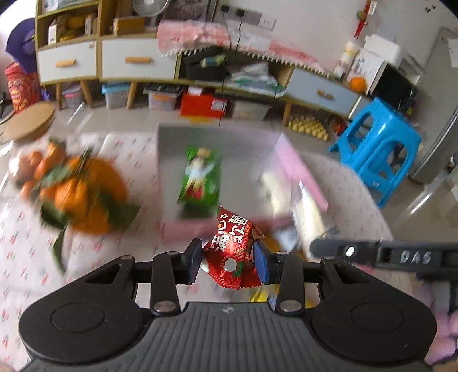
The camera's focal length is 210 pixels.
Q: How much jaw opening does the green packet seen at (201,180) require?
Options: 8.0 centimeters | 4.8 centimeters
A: 4.8 centimeters
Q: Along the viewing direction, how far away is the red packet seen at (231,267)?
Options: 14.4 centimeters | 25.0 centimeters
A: 14.4 centimeters
